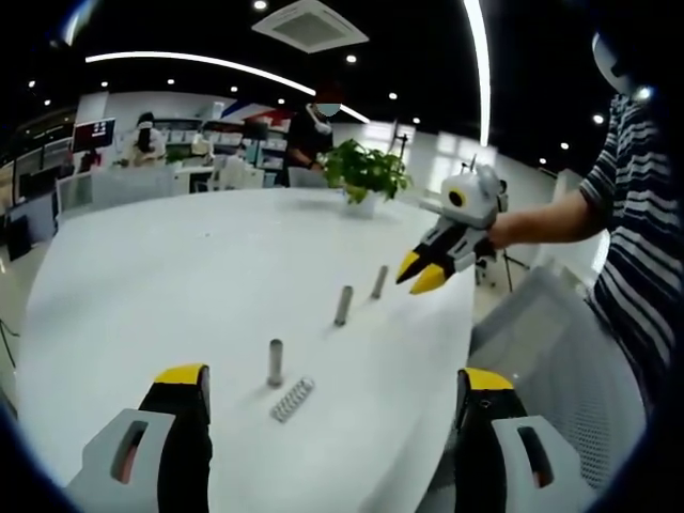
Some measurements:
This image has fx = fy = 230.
depth at the surface at (x=519, y=313) (m) ... 0.27
depth at the green potted plant at (x=363, y=170) (m) ... 0.86
depth at the surface at (x=488, y=306) (m) ... 2.23
depth at the surface at (x=460, y=228) (m) ... 0.29
depth at the surface at (x=345, y=419) (m) ... 0.17
depth at the surface at (x=402, y=115) (m) ... 4.19
